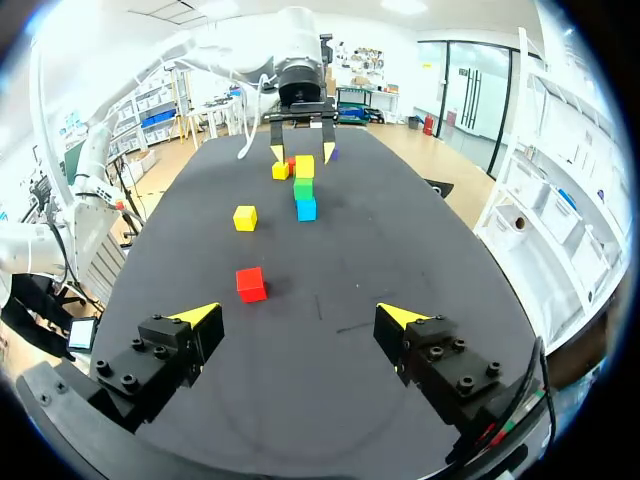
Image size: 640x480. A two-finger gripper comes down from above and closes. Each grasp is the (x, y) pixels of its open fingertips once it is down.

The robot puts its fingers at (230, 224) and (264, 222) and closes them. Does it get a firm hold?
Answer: Yes

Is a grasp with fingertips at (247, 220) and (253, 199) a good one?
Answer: No

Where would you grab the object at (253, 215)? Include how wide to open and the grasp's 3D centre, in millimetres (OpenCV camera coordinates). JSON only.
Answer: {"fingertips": [[232, 222], [262, 222]], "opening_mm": 53, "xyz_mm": [-100, -16, 347]}

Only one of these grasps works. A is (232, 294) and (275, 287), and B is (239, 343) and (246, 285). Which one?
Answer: A

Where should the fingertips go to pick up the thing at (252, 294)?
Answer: [[233, 292], [273, 285]]

